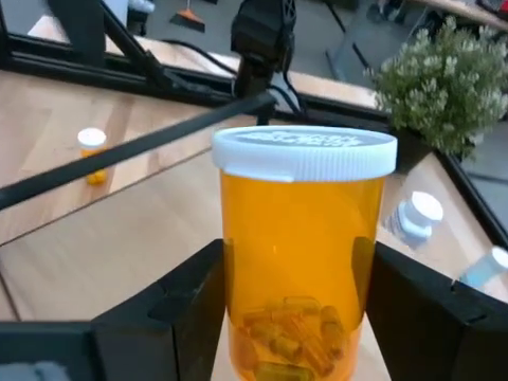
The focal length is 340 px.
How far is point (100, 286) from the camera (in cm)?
16.1
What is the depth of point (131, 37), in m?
0.458
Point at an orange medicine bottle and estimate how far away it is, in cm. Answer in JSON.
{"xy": [301, 259], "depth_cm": 7.8}
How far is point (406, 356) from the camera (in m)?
0.075
